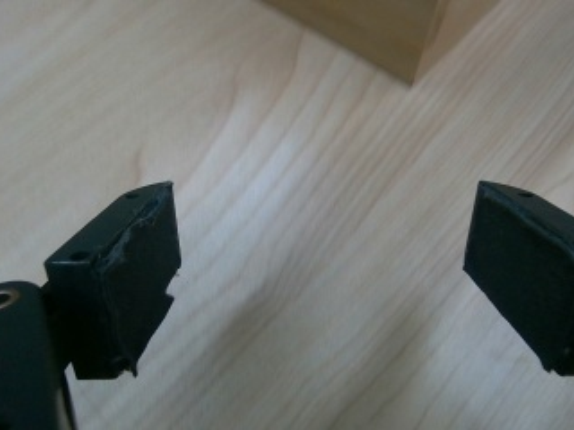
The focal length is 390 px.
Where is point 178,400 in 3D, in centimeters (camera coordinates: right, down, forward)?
(-3.1, 5.4, 11.2)

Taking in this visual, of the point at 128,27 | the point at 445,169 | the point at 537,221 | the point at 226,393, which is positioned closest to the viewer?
the point at 537,221

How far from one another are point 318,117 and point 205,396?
0.107 meters

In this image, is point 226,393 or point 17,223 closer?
point 226,393

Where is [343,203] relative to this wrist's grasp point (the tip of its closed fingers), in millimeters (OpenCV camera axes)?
(7, -6, 26)

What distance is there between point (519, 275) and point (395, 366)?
0.184 ft

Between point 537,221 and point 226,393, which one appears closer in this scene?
point 537,221

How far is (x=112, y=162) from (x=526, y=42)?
18.2 cm

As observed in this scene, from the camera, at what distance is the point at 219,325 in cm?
12.1

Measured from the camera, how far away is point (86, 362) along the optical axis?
2.68 inches

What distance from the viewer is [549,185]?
0.136 meters

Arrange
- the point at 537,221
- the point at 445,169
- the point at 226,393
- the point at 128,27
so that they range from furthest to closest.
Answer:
1. the point at 128,27
2. the point at 445,169
3. the point at 226,393
4. the point at 537,221

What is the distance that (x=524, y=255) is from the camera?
6.7 centimetres

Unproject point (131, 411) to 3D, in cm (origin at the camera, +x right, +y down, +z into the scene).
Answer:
(-4.4, 5.6, 11.2)

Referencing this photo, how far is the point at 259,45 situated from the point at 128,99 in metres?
0.061

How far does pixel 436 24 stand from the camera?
13.7 cm

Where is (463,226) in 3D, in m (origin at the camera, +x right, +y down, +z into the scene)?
(0.060, 0.004, 0.131)

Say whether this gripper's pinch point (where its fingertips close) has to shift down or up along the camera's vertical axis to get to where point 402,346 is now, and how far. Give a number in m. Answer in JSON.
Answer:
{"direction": "down", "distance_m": 0.037}

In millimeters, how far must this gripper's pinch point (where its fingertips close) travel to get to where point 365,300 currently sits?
29

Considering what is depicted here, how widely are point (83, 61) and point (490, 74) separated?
17.8cm

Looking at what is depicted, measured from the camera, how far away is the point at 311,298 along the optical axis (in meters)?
0.123

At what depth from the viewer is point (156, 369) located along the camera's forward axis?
117 mm

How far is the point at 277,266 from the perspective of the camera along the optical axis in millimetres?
128

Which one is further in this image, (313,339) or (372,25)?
(372,25)

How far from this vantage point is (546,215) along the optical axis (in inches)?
2.60

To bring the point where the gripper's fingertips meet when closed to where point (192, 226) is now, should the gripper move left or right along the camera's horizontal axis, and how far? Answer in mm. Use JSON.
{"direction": "left", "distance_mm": 46}

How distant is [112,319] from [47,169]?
110 mm
